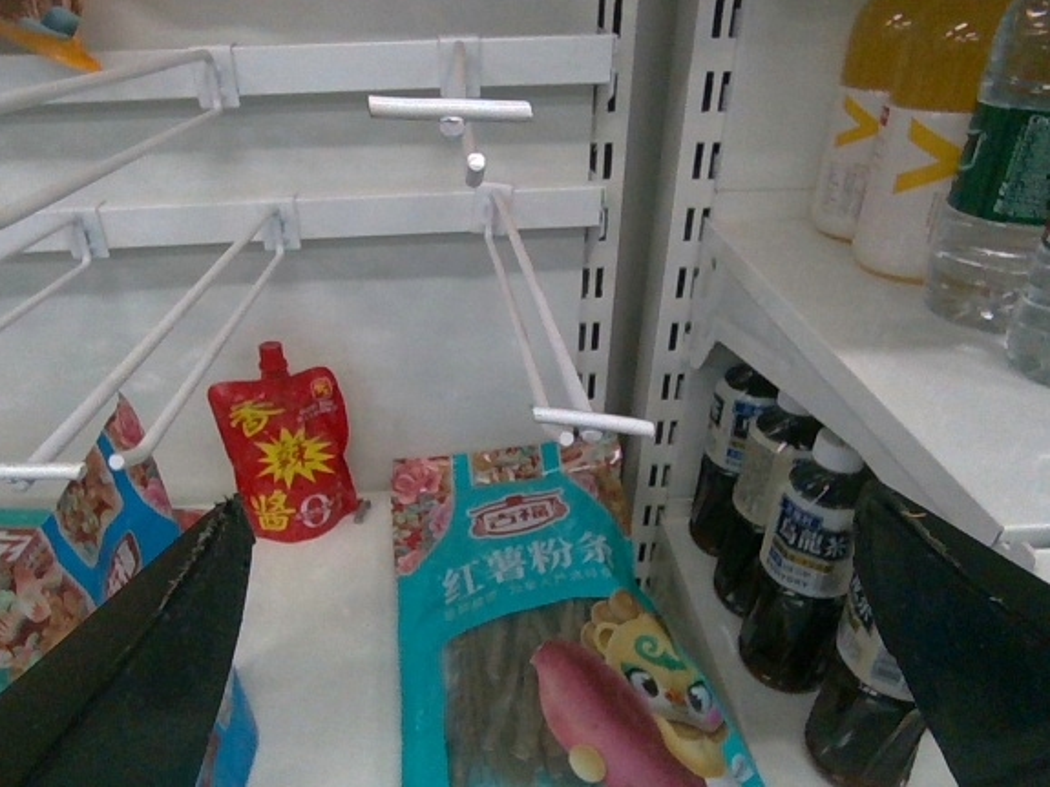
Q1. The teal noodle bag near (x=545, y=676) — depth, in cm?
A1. 42.8 cm

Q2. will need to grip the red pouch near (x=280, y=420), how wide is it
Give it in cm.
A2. 9.0 cm

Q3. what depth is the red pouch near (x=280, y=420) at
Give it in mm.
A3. 553 mm

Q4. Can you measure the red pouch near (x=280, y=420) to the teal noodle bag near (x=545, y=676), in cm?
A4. 26.6 cm

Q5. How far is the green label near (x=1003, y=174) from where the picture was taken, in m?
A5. 0.354 m

